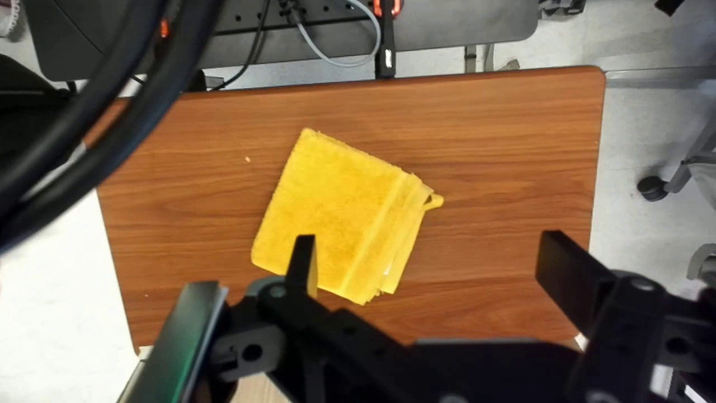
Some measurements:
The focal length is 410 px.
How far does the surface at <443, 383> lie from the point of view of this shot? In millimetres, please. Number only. 73
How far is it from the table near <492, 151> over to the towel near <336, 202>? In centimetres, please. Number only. 20
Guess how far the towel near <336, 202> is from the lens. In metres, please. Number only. 0.49
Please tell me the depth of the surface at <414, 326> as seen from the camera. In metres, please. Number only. 0.56
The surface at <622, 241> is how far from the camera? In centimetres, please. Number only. 137
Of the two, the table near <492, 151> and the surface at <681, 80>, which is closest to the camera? table near <492, 151>
